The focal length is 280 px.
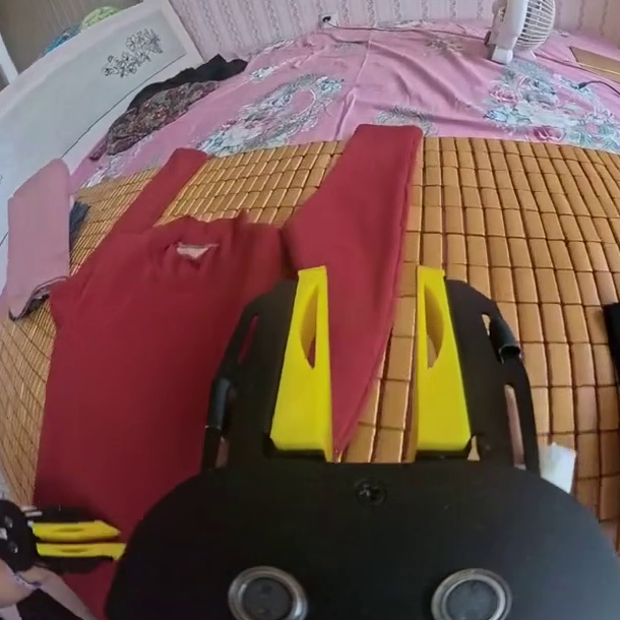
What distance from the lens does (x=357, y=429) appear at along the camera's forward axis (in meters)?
0.212

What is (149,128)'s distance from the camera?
29.03 inches

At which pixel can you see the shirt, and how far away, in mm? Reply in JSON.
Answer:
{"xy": [147, 361], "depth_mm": 304}

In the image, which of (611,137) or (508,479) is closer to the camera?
(508,479)

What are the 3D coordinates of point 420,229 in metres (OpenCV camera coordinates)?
(0.113, -0.083, 0.270)

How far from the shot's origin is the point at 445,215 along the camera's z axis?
26.7 cm

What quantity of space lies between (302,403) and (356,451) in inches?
6.32

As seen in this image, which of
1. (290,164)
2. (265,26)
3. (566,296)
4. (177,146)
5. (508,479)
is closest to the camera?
(508,479)

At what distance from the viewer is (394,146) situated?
326 mm

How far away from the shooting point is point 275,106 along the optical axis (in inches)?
21.08

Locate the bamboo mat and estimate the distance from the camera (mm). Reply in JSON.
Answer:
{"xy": [534, 219], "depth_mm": 227}

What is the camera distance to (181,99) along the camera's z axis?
2.380 feet

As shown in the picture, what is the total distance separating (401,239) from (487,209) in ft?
0.347

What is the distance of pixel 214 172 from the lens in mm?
463

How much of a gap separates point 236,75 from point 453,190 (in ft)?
3.152

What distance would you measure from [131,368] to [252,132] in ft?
1.532

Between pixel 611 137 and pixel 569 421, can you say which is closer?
pixel 569 421

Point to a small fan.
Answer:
[519, 9]

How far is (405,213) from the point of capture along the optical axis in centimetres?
27.6

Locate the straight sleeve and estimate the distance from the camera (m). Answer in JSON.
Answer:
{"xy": [371, 198], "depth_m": 0.296}

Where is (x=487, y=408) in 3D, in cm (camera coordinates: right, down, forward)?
(4.3, 2.6, 6.0)
